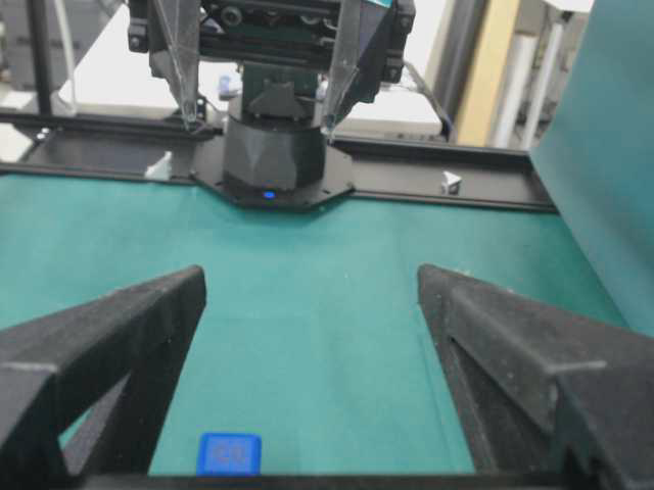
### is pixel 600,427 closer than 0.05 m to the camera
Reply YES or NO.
NO

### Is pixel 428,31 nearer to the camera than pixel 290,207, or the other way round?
pixel 290,207

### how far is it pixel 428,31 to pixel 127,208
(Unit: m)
about 1.399 m

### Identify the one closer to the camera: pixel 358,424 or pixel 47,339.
pixel 47,339

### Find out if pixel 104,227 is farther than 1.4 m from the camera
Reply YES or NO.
NO

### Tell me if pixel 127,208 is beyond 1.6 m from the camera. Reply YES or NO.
NO

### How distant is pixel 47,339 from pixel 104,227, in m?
about 0.603 m

